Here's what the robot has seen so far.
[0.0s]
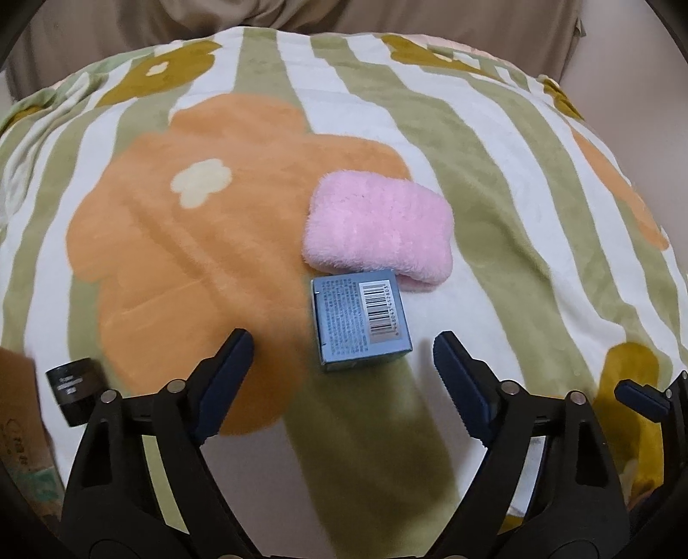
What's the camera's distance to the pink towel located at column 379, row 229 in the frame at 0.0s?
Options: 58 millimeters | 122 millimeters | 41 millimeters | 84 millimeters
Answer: 122 millimeters
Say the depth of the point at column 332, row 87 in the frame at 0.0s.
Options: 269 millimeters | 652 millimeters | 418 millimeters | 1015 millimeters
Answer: 269 millimeters
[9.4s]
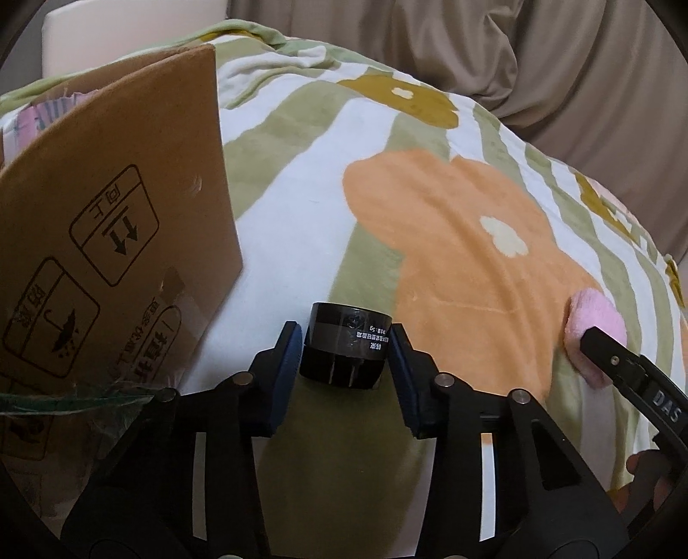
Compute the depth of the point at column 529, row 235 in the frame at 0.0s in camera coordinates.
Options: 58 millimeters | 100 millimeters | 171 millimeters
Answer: 171 millimeters
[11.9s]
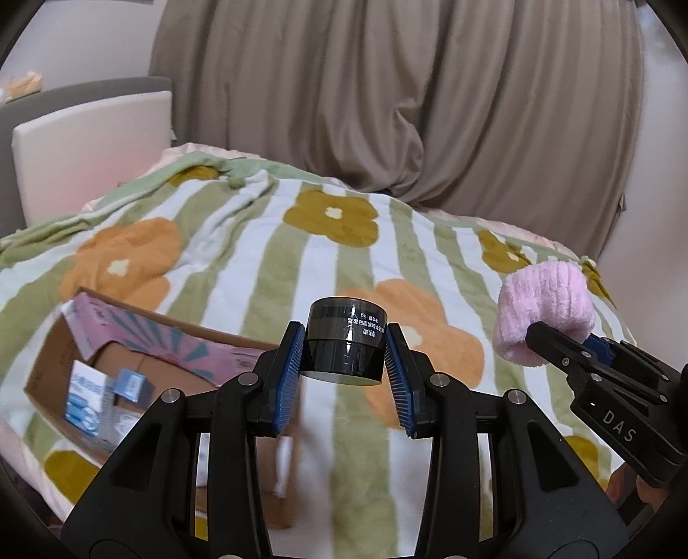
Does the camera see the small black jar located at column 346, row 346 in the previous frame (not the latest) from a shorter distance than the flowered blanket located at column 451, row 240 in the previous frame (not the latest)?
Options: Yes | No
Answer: Yes
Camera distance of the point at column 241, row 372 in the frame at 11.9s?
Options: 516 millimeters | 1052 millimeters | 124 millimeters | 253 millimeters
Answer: 253 millimeters
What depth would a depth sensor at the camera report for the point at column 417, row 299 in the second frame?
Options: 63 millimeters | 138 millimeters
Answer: 138 millimeters
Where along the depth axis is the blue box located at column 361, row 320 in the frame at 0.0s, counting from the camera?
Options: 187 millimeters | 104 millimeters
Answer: 104 millimeters
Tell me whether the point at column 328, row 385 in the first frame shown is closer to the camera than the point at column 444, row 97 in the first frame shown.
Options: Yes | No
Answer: Yes
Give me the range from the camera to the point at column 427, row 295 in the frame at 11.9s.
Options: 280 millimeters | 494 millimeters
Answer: 494 millimeters
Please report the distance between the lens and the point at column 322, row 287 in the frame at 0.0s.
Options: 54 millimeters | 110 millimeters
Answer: 110 millimeters
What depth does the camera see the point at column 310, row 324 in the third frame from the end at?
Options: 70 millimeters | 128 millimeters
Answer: 128 millimeters
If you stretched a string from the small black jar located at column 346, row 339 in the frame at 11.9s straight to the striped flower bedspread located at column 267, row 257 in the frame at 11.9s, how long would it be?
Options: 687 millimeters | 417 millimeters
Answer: 417 millimeters
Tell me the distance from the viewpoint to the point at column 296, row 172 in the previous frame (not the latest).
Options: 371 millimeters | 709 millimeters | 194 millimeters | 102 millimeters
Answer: 194 millimeters
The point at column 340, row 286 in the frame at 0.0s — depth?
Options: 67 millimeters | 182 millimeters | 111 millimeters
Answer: 111 millimeters
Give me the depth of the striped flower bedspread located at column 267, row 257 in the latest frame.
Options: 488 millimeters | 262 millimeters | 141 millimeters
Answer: 488 millimeters
